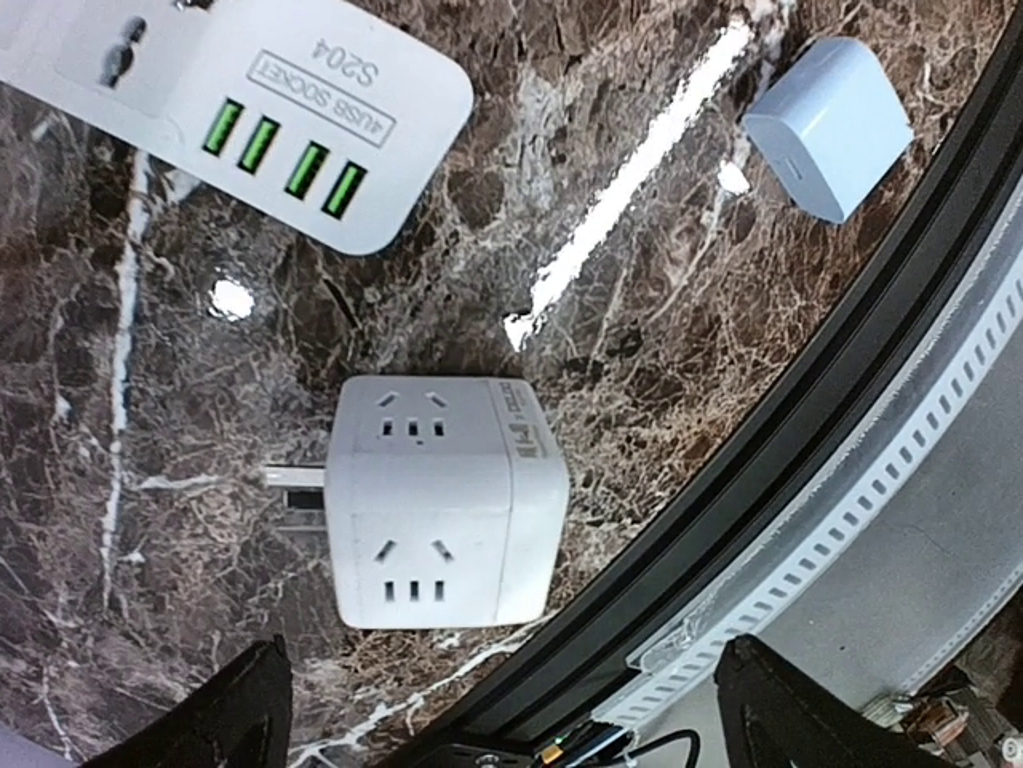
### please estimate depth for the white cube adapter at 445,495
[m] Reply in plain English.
The distance between the lens and the white cube adapter at 445,495 is 0.121 m.

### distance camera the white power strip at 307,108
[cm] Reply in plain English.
Along the camera's viewing axis, the white power strip at 307,108 is 10.0 cm out.

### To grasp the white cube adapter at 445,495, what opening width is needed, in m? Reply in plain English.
The span of the white cube adapter at 445,495 from edge to edge is 0.056 m.

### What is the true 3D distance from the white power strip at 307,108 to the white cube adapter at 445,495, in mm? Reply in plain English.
Measured point to point, the white power strip at 307,108 and the white cube adapter at 445,495 are 90 mm apart.

